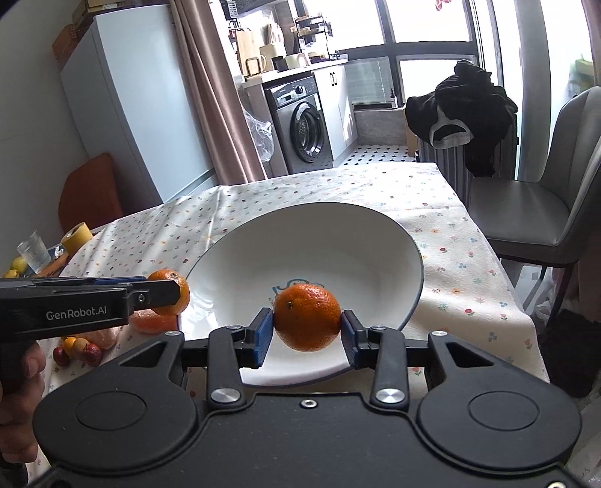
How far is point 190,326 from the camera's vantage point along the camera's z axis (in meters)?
0.208

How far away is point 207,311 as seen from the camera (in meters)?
0.236

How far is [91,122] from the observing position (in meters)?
0.873

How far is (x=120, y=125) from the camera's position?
2.680 ft

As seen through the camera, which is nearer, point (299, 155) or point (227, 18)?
point (227, 18)

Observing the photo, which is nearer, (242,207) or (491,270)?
(491,270)

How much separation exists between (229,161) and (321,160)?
93.9 centimetres

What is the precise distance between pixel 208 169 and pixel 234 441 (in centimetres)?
129.3

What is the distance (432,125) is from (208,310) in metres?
1.047

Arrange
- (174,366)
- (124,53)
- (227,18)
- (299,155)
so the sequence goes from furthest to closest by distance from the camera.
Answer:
(299,155), (227,18), (124,53), (174,366)

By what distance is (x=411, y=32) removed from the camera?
1.812m

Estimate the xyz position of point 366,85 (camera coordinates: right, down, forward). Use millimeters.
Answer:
(561, -1595, 2378)

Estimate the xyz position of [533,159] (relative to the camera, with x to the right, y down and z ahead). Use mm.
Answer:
(890, -351, 799)

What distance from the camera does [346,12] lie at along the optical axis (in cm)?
194.1

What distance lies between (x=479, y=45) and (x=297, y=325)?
2.610 m

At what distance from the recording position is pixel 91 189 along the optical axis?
3.072 feet

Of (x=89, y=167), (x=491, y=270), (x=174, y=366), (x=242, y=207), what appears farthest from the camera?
(x=89, y=167)

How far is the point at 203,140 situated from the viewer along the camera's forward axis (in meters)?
1.135

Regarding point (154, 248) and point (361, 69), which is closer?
point (154, 248)

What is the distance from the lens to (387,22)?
1.831 meters

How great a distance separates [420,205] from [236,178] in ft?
3.601

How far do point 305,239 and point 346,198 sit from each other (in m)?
0.116

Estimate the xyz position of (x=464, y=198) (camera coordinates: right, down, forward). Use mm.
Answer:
(654, -208, 1040)
